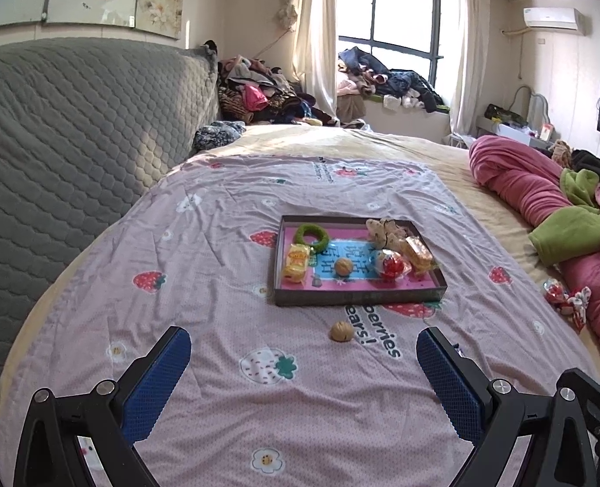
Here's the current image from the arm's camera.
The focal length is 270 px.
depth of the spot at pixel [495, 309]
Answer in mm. 399mm
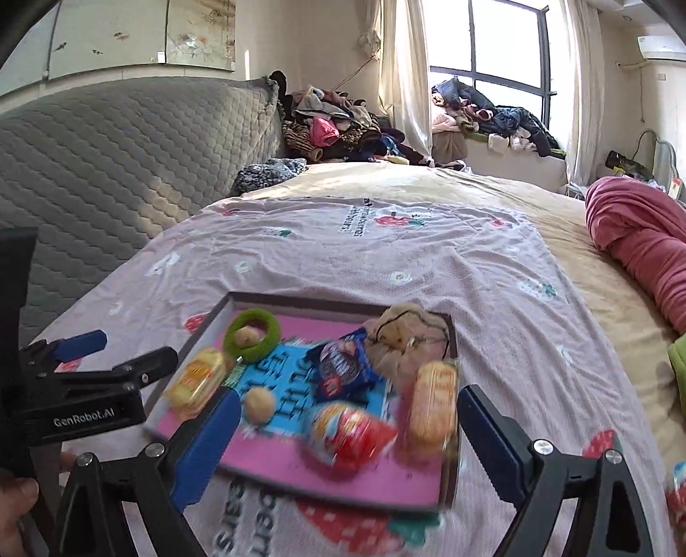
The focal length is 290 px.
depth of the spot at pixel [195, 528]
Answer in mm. 144mm
